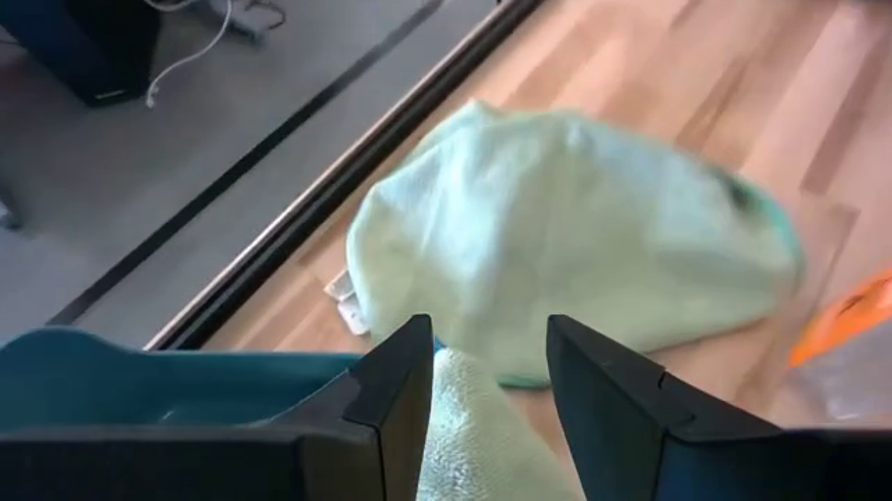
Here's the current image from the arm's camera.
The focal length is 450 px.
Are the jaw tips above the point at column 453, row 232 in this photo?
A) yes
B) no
B
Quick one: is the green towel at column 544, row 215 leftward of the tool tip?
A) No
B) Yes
A
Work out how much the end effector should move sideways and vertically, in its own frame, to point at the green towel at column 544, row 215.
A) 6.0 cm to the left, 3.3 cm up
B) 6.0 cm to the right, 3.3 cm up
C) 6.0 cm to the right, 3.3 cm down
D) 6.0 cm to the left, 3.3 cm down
C
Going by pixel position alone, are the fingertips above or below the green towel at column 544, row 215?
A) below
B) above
A
